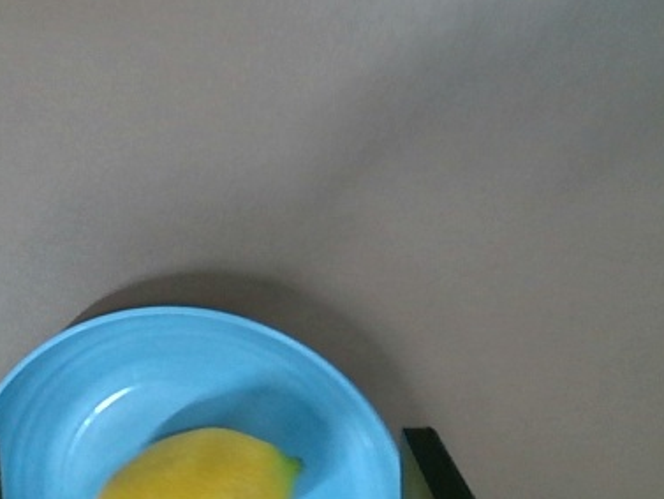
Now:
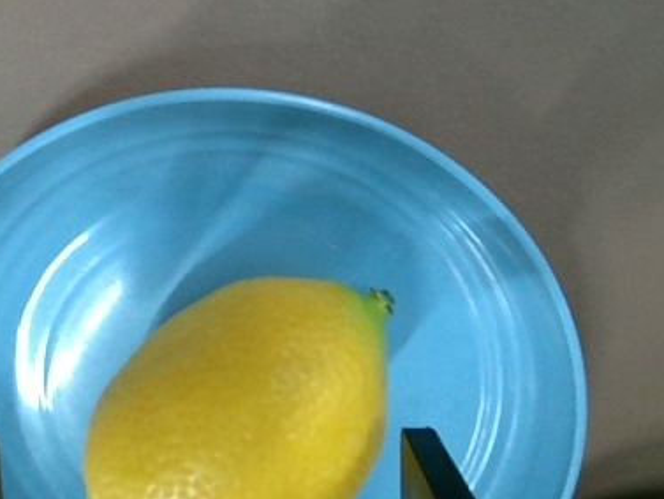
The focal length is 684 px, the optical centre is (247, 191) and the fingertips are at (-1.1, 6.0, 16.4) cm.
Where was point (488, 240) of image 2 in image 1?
[375, 441]
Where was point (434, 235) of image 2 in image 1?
[342, 427]
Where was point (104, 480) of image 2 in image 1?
out of view
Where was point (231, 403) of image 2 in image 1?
out of view
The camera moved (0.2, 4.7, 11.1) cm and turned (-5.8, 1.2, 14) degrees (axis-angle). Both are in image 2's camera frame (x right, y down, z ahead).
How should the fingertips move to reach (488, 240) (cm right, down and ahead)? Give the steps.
Match in image 1: (375, 441)
Lens distortion: small
Without the rotation = (375, 441) rotated by (5.8, -1.2, -14) degrees = (403, 330)
Parallax in y = 330 - 240 = 90 px
Pixels from centre = 330 - 191 = 139 px
Depth = (focal length * move down - pixels from centre * move ahead) / parallax = (684 * 4.7 - 139 * 11.1) / 90 = (3214.8 - 1542.9) / 90 = 1671.9 / 90 = 18.6 cm
Right of the camera = (x - centre x) * depth / focal length = (488 - 247) * 18.6 / 684 = 6.6 cm
Down from the camera = (y - centre y) * depth / focal length = (240 - 191) * 18.6 / 684 = 1.3 cm
From the fingertips = (right, down, depth) - fingertips = (6.6, 1.3, 18.6) - (-1.1, 6.0, 16.4) = (7.7, -4.7, 2.2) cm
If I closed now, would that point be between the fingertips? no
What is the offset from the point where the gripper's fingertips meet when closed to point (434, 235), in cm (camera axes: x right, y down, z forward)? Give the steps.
Match in image 1: (342, 427)
Lens distortion: small
Without the rotation = (342, 427) rotated by (5.8, -1.2, -14) degrees = (370, 325)
Parallax in y = 325 - 235 = 90 px
Pixels from centre = 325 - 191 = 134 px
Depth = (focal length * move down - pixels from centre * move ahead) / parallax = (684 * 4.7 - 134 * 11.1) / 90 = (3214.8 - 1487.4) / 90 = 1727.4 / 90 = 19.2 cm
Right of the camera = (x - centre x) * depth / focal length = (434 - 247) * 19.2 / 684 = 5.2 cm
Down from the camera = (y - centre y) * depth / focal length = (235 - 191) * 19.2 / 684 = 1.2 cm
From the fingertips = (right, down, depth) - fingertips = (5.2, 1.2, 19.2) - (-1.1, 6.0, 16.4) = (6.3, -4.8, 2.8) cm
If I closed now, would that point be between the fingertips? no
